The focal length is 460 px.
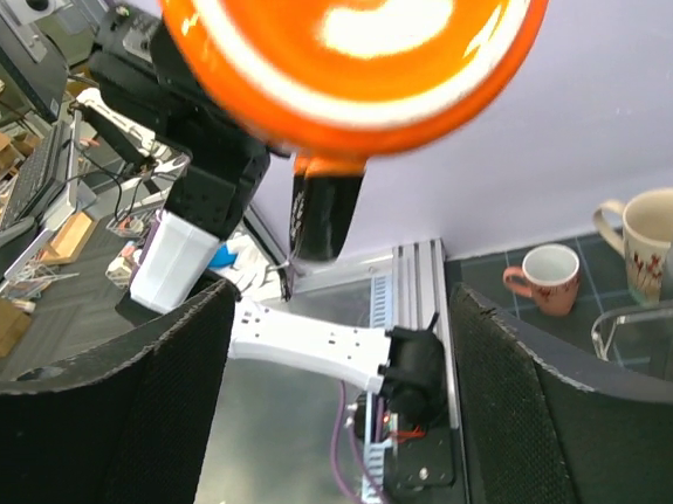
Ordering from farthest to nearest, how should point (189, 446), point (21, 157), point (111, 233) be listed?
1. point (21, 157)
2. point (111, 233)
3. point (189, 446)

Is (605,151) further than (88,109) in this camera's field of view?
No

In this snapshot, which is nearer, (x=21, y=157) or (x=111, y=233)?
(x=111, y=233)

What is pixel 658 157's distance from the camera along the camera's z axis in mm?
654

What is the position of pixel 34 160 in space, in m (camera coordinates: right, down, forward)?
(-0.519, -0.157, 0.792)

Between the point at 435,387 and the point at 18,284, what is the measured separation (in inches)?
137.40

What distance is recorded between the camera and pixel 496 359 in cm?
10.5

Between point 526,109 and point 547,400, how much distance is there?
2.087 ft

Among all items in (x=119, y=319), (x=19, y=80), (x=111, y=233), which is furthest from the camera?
(x=111, y=233)

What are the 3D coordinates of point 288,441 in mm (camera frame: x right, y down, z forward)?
(-70, 276, 674)

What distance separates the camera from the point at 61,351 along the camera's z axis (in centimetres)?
262.3

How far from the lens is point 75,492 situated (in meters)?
0.069

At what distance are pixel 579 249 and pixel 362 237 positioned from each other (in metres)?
0.363

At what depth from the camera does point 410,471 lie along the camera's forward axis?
56.7cm

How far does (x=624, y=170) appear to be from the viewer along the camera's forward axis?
0.675 metres

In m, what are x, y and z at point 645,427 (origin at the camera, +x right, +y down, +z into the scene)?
(0.037, 0.021, 0.054)

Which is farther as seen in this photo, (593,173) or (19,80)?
(593,173)

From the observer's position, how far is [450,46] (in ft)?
0.316

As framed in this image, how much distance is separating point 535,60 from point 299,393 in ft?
1.921

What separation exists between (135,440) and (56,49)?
746 millimetres

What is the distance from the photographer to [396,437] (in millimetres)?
605

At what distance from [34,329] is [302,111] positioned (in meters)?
3.426

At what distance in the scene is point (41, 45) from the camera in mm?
591
